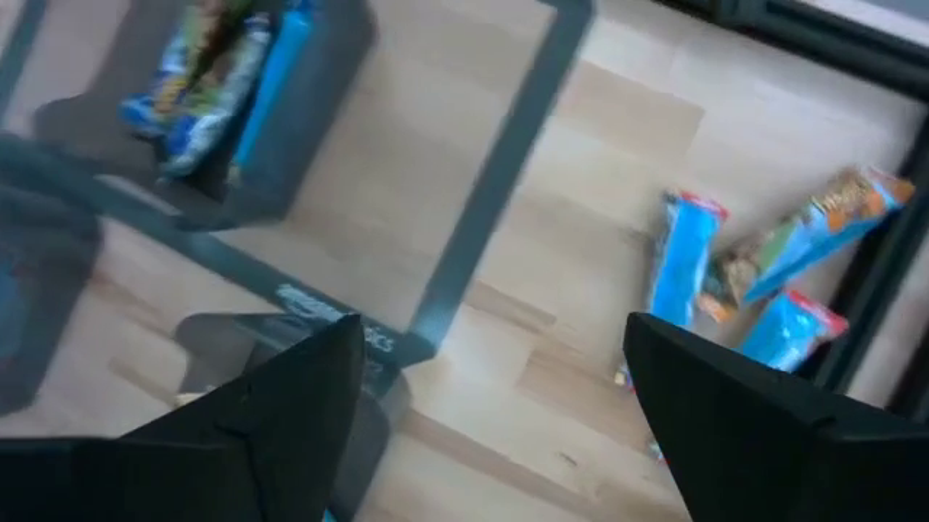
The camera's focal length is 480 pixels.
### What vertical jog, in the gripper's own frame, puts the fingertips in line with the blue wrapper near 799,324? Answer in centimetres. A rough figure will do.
8 down

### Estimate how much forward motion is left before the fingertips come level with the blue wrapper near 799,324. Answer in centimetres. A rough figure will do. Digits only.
15

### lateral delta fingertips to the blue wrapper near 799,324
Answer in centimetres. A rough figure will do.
18 right

